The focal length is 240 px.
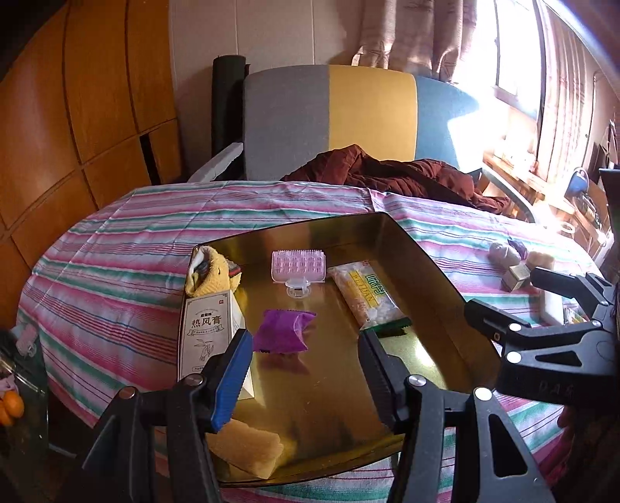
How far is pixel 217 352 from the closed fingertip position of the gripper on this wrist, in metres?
0.092

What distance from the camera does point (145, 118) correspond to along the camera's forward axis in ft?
2.600

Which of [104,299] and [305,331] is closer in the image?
[305,331]

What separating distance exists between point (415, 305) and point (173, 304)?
0.316 metres

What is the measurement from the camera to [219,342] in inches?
7.32

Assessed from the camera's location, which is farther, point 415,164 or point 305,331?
point 415,164

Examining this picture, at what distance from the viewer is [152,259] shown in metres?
0.357

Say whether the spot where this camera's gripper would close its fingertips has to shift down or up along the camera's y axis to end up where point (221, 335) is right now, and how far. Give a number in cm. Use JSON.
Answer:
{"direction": "down", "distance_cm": 2.1}

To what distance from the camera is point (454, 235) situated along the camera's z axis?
0.385m

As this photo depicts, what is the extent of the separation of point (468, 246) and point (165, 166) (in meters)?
1.335

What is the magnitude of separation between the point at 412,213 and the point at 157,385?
0.499 meters

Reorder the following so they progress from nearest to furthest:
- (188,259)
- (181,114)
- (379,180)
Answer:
(188,259)
(379,180)
(181,114)

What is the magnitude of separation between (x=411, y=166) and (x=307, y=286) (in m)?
0.520

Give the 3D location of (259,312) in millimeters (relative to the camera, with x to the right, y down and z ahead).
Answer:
(-54, 49, 274)

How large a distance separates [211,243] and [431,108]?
1056mm

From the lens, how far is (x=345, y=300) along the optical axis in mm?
268

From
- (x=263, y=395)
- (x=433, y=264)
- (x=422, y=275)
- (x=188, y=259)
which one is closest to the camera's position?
(x=263, y=395)

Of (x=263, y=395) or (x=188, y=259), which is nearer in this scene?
(x=263, y=395)

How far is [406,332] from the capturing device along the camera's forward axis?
246 mm

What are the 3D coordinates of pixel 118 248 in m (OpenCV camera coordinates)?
(-0.391, -0.047, 0.389)

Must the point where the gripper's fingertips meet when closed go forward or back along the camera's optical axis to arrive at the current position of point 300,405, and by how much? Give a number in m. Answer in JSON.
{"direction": "forward", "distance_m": 0.065}

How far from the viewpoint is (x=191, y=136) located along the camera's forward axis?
45.18 inches

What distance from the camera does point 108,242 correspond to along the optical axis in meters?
0.410

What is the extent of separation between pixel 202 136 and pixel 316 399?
4.744 feet

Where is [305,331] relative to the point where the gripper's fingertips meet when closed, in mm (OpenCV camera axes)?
(1, 31, 125)

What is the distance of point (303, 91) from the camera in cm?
79.3

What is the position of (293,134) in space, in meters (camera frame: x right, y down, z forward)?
(-0.049, -0.580, 0.899)
